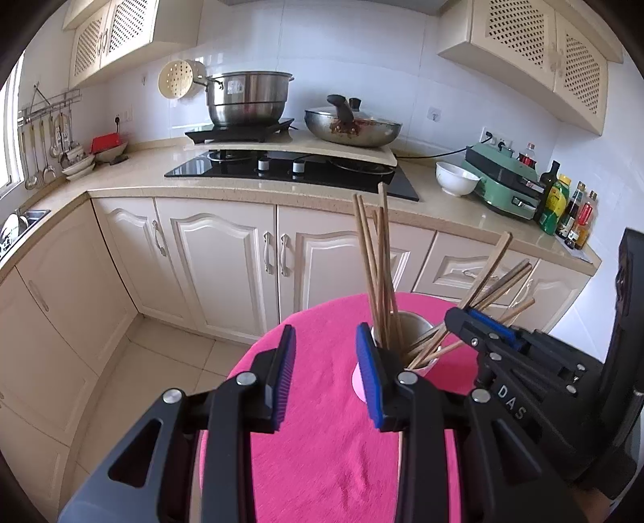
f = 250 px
depth reading for the black hob located at <290, 169>: 26.3 inches.
dist the spot at <119, 193> to the green appliance located at <507, 181>: 49.9 inches.
the lidded wok located at <354, 125> distance to camera: 22.9 inches.
camera depth of the spot at <119, 193>: 23.5 inches.
depth reading for the kitchen counter located at <250, 187>: 22.5 inches.
the spot at <444, 189> camera range: 28.3 inches.
